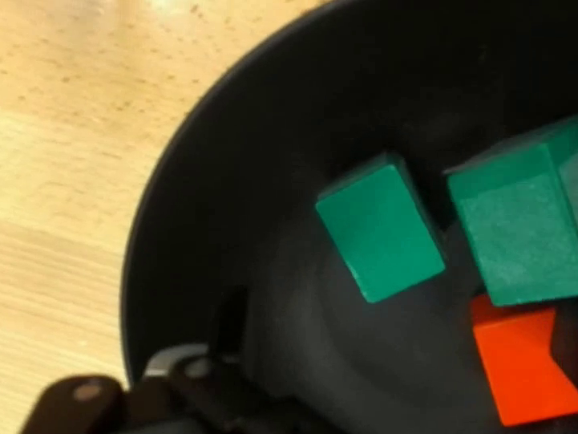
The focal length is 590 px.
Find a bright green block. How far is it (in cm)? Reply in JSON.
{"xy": [378, 229], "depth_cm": 17.4}
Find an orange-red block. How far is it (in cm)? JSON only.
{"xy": [520, 366], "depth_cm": 17.4}
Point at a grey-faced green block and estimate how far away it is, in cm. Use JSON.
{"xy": [543, 209], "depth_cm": 14.4}
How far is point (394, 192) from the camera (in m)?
0.17
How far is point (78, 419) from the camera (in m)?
0.10
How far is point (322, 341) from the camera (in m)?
0.21
